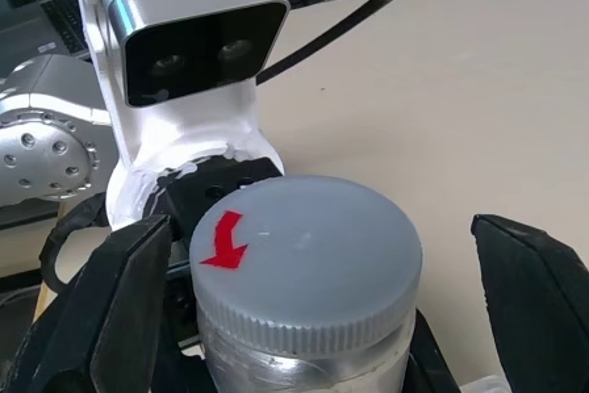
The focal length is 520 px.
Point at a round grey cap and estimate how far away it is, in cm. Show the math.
Pixel: (305, 262)
Edges: (191, 266), (421, 266)
Span in the image = 421 - 191 = 230 px
Physical span ≈ 4.7 cm
Depth = focal length * physical span / span in the image = 520 * 4.7 / 230 = 10.6 cm
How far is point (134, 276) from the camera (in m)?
0.097
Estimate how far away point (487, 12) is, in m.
0.562
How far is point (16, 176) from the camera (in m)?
0.202
